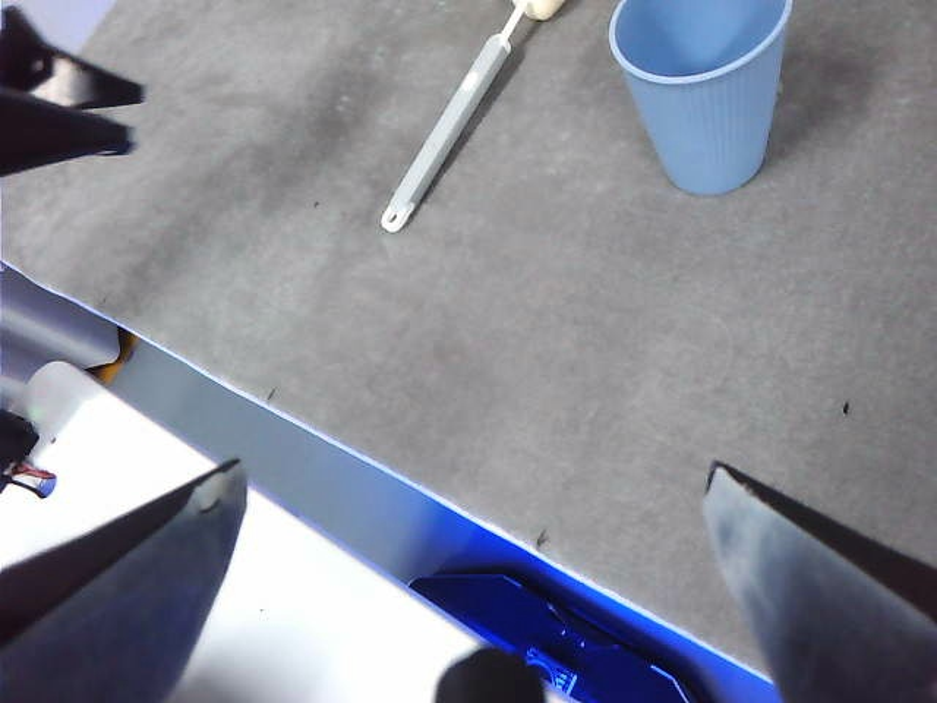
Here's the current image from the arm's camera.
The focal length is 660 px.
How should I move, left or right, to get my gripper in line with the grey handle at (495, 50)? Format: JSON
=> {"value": "right"}
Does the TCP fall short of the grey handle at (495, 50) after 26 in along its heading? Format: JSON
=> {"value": false}
